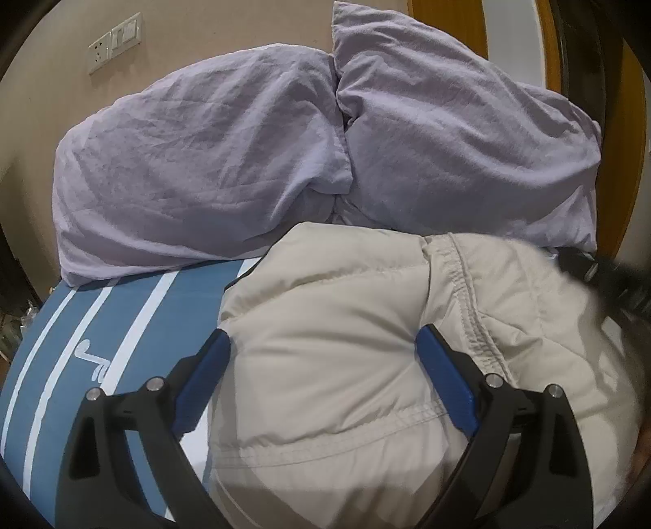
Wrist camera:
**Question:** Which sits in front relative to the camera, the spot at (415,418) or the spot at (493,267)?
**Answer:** The spot at (415,418).

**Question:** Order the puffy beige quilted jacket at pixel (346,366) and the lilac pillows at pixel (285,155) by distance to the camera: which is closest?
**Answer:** The puffy beige quilted jacket.

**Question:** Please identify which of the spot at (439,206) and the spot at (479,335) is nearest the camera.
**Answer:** The spot at (479,335).

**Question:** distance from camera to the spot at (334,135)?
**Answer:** Around 30.1 cm.

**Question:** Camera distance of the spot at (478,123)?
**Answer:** Around 23.6 cm.

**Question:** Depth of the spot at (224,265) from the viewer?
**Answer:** Around 33.5 cm.

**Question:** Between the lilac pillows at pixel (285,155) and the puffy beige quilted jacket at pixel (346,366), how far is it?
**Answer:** Around 27.5 cm.

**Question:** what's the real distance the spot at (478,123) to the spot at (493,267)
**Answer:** Around 23.9 cm.

